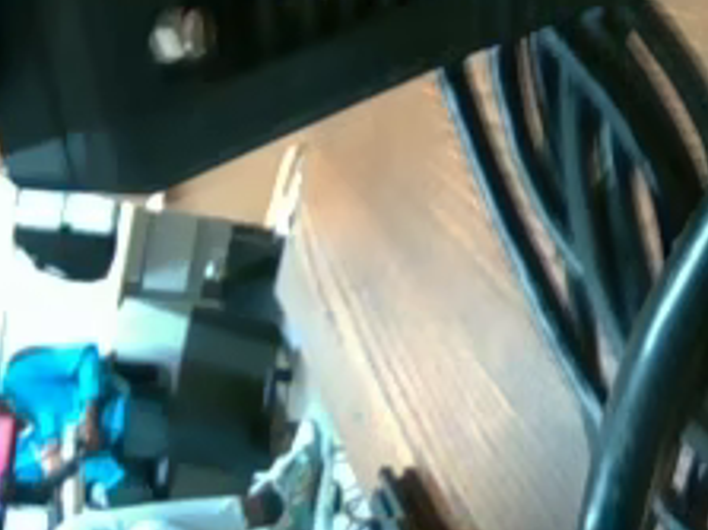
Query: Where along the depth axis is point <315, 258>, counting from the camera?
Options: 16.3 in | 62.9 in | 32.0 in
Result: 32.0 in
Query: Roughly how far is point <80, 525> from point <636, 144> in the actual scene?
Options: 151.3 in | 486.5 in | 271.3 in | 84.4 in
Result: 84.4 in
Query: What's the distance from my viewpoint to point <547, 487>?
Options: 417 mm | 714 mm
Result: 417 mm
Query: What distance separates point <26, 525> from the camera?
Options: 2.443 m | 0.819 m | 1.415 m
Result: 2.443 m
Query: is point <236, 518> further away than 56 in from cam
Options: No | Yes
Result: Yes
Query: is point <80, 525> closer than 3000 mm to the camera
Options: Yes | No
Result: Yes
